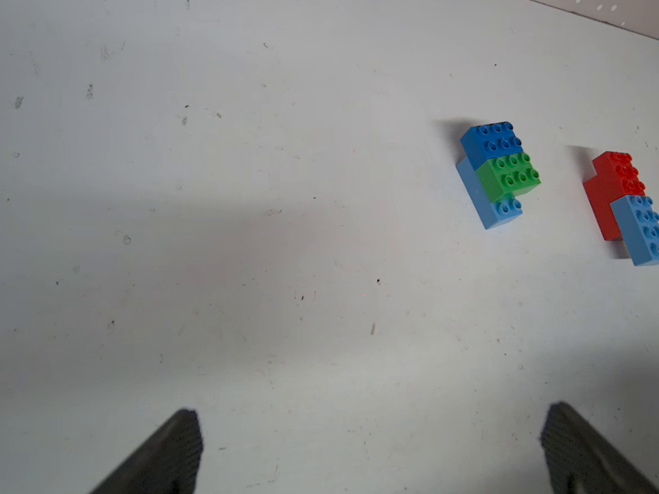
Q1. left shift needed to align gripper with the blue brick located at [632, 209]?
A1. no

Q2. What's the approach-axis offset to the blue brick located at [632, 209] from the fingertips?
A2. 27cm from the fingertips.

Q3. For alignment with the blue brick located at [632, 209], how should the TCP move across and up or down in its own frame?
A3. Go 26cm to the right and 8cm down.

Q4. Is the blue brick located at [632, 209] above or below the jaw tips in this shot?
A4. The blue brick located at [632, 209] appears above the jaw tips in the shot.

